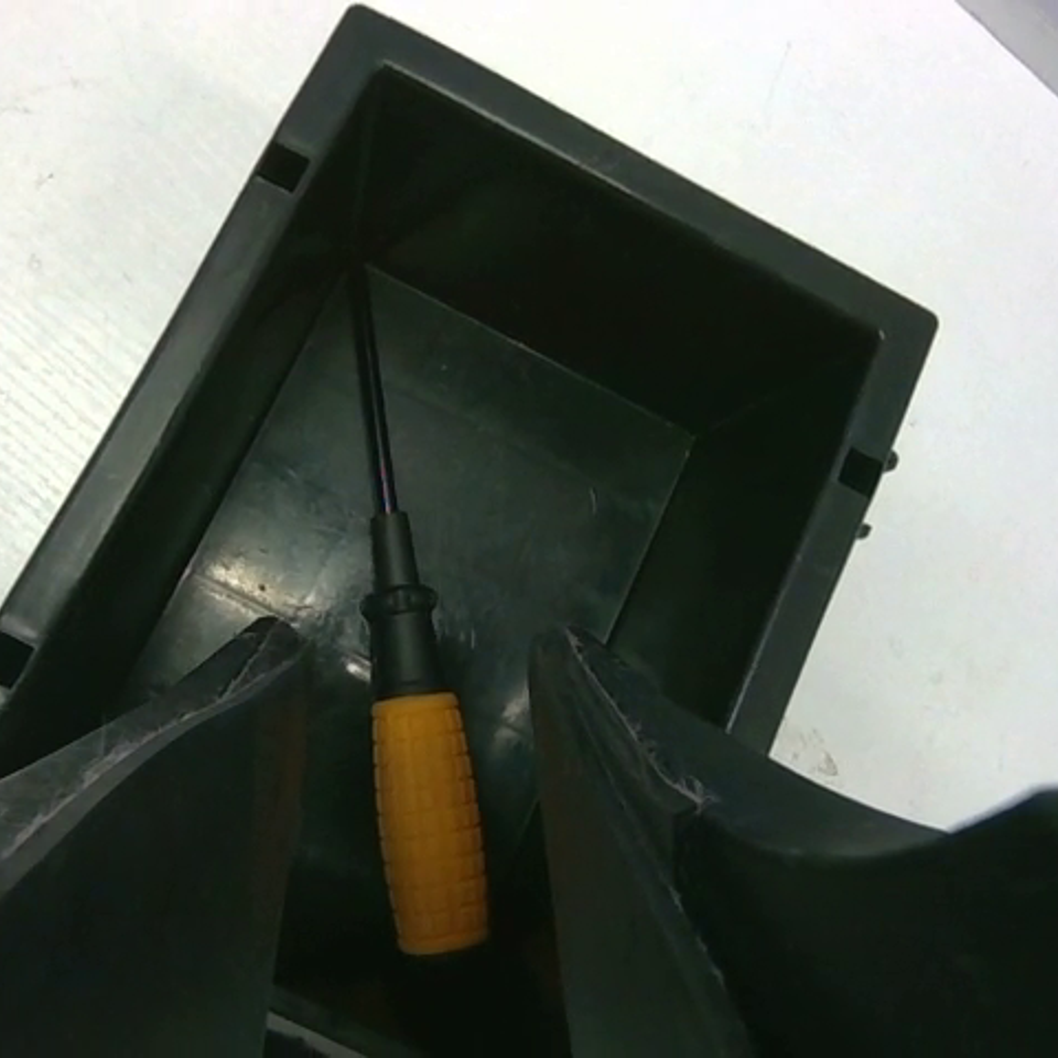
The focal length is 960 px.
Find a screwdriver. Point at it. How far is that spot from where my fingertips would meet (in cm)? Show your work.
Where the fingertips would meet: pixel (416, 645), depth ~ 14.9 cm
Screwdriver: pixel (426, 810), depth ~ 20.0 cm
Ahead = object depth - fingertip depth = 20.0 - 14.9 = 5.1 cm
Right of the fingertips ~ 0.1 cm
Down from the fingertips ~ 4.1 cm
Total distance = sqrt(ahead**2 + right**2 + down**2) = sqrt(5.1**2 + 0.1**2 + 4.1**2) = 6.5 cm
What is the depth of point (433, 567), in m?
0.227
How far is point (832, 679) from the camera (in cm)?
24.2
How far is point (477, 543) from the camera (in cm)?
23.0
